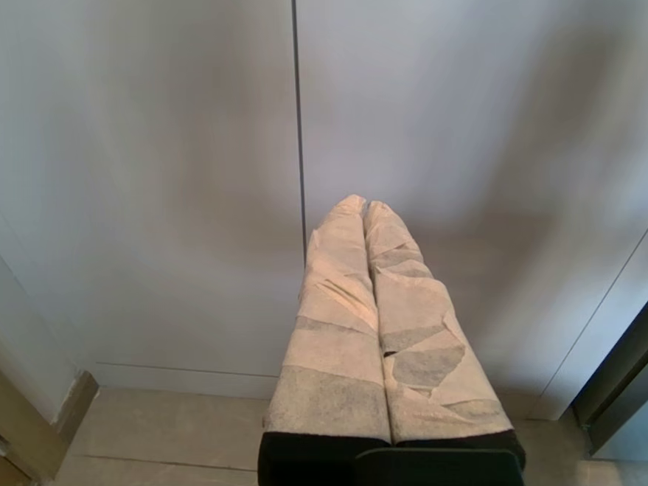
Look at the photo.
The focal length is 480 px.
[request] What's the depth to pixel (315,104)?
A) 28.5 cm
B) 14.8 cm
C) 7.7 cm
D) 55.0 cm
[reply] D
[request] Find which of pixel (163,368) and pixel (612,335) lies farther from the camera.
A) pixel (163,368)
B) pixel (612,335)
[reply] A
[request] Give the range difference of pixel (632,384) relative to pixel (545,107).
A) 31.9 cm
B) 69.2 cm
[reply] A
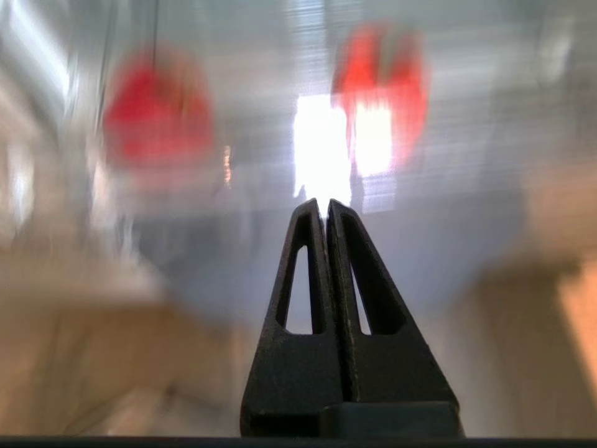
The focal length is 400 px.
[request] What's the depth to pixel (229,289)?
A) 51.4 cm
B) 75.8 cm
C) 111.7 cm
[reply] B
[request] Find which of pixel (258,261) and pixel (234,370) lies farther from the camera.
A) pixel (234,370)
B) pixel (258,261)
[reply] A
